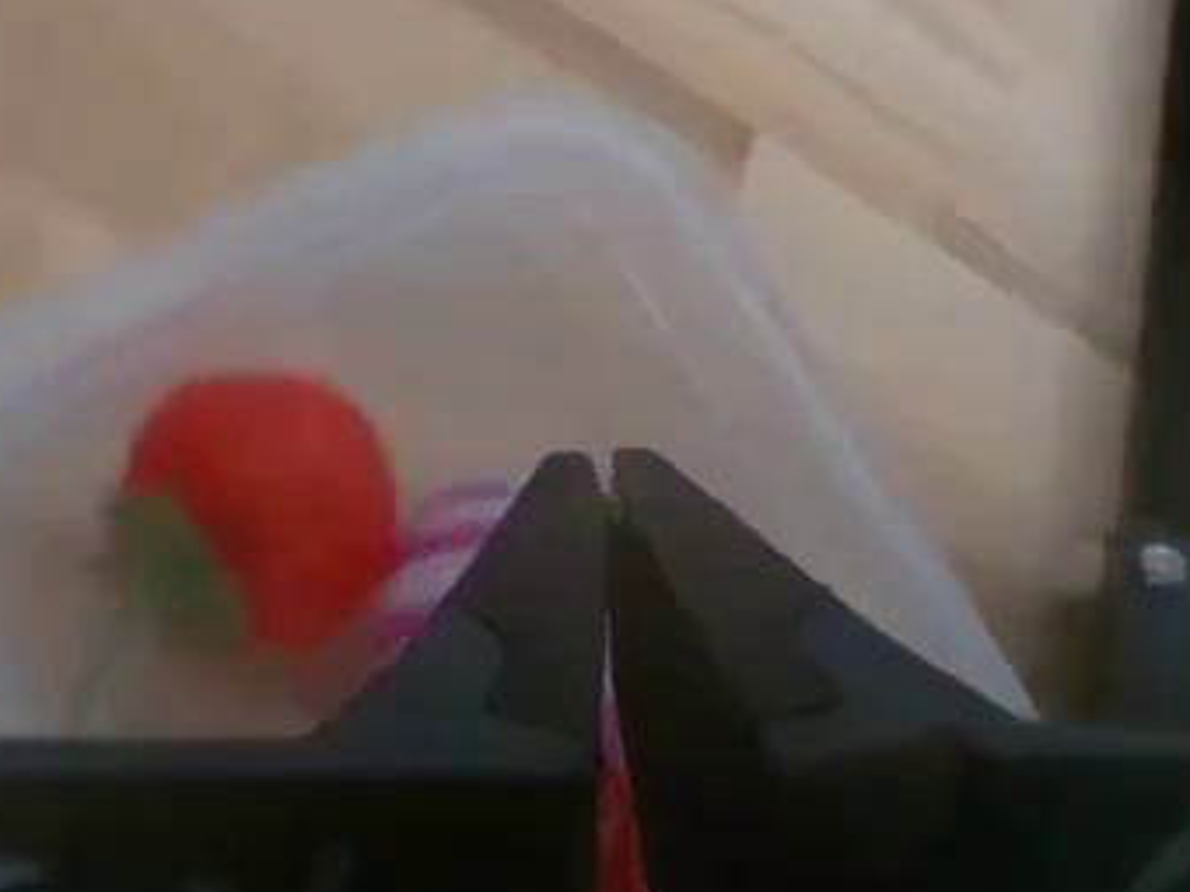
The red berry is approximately 4.0 centimetres in width.
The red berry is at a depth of 15.5 centimetres.
